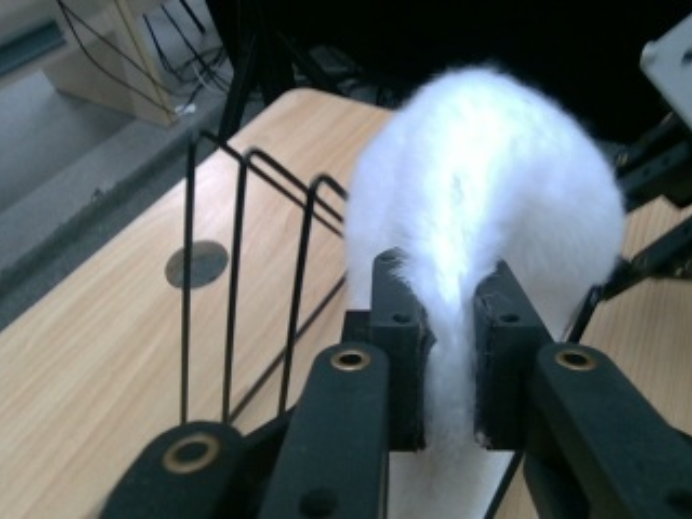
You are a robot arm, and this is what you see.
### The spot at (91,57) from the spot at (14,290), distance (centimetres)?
63.6 centimetres

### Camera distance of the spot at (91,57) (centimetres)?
130.5 centimetres

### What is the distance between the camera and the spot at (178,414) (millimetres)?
303 millimetres

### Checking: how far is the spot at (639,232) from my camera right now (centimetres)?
35.0 centimetres

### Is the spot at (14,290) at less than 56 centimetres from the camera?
no

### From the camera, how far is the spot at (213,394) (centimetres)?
30.9 centimetres

